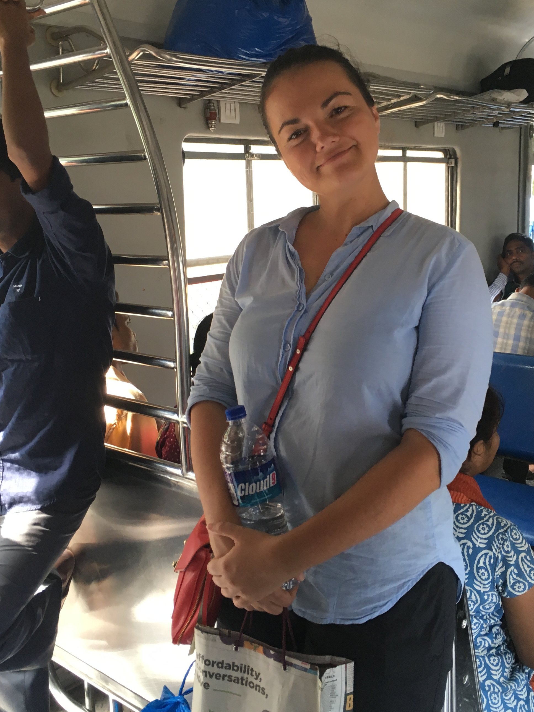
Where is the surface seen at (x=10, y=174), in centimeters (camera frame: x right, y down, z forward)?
(-69, -49, 178)

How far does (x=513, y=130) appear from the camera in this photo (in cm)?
606

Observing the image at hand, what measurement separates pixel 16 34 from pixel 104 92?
1.52 m

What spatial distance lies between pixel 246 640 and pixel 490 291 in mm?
4983

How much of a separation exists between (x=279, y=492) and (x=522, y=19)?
5311 mm

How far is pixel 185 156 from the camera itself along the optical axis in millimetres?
3531

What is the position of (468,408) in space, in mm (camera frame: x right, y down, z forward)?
(323, 84, 1045)

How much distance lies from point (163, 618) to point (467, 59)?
4880mm

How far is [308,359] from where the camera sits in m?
1.10

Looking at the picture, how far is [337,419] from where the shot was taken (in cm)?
107

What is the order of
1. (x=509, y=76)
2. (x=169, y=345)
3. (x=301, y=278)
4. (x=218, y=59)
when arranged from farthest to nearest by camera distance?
1. (x=509, y=76)
2. (x=169, y=345)
3. (x=218, y=59)
4. (x=301, y=278)

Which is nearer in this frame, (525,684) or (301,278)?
(301,278)

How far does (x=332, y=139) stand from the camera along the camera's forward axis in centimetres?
114

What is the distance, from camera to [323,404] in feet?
3.52

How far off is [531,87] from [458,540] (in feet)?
14.9

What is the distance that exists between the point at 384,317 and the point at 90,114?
225 centimetres

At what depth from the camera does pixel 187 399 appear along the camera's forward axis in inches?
69.9

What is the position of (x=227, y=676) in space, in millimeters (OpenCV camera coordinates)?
(-65, 535, 1124)

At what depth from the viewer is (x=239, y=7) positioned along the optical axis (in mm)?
2712

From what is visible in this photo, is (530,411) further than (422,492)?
Yes

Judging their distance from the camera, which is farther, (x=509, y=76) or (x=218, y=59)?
(x=509, y=76)

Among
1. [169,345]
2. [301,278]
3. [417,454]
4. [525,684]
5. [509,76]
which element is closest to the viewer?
[417,454]

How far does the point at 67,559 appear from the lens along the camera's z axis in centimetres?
217
